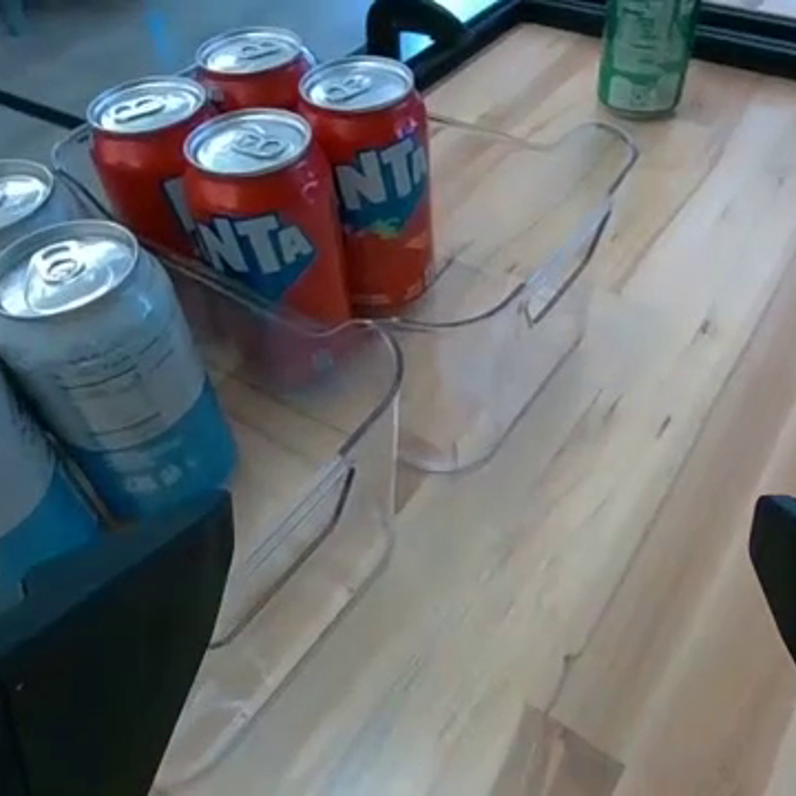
Which side of the red can seen at (365, 111), left or right in the camera view, faces away from the silver-blue can seen at (91, 332)?
[1] right
[2] left
Answer: [1]
Explaining to a person looking back at the camera: is the red can seen at (365, 111) on their right or left relative to the silver-blue can seen at (91, 332)?
[1] right
[2] left
Answer: [2]
